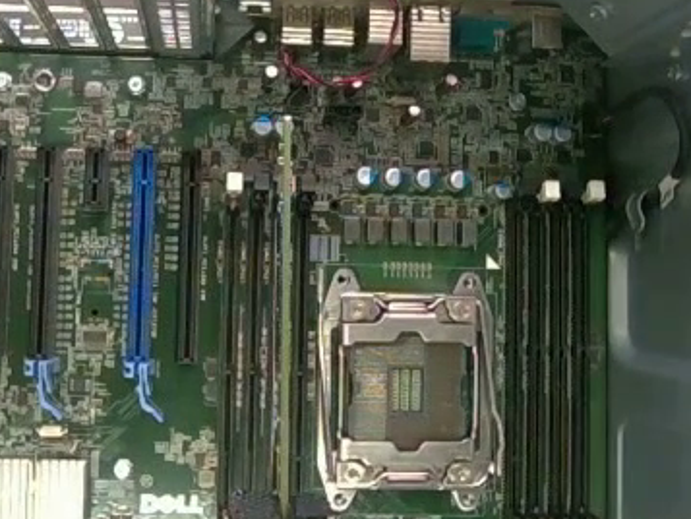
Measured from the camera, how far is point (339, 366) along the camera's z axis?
330mm

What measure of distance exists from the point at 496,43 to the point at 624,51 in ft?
0.200

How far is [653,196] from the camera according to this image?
1.080 ft

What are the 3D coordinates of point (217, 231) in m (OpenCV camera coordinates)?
(-0.056, -0.012, 0.327)

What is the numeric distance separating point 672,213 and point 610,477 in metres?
0.120

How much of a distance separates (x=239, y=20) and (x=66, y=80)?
8.0 centimetres

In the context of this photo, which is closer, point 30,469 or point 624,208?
point 30,469

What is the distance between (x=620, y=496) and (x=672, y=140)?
0.153 metres

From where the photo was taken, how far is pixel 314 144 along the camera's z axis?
0.337m

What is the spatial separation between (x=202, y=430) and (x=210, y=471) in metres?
0.017

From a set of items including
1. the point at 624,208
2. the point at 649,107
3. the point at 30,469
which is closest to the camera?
the point at 30,469

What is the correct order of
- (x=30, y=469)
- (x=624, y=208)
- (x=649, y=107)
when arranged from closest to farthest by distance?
(x=30, y=469)
(x=649, y=107)
(x=624, y=208)

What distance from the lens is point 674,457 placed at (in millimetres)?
314

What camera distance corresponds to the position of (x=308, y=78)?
0.333 meters

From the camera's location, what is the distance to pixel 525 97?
35.3 cm

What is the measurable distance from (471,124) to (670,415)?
0.144 metres

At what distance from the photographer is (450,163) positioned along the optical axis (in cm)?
34.7

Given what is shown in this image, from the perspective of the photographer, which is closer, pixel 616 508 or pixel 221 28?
pixel 221 28

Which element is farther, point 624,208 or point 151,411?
point 624,208

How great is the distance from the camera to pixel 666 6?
0.265m

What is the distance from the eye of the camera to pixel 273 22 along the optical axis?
1.079ft

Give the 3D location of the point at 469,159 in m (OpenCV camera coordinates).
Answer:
(0.054, -0.045, 0.349)

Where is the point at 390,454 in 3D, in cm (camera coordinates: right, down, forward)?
(1.8, 8.3, 33.4)
